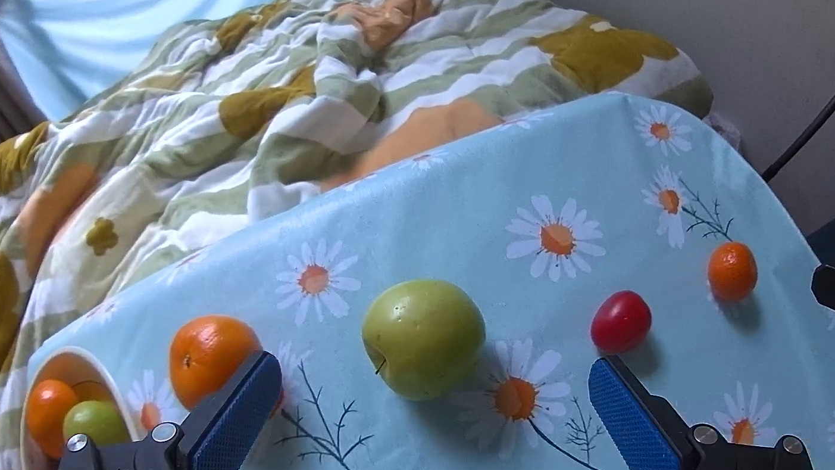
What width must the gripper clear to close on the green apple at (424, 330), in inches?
~2.0 inches.
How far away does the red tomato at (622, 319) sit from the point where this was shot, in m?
~0.165 meters.
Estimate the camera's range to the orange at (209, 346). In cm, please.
~14.6 centimeters.
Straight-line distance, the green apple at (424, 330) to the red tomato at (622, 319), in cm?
~10.0 centimeters.
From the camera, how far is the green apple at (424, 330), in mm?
~144 millimeters.
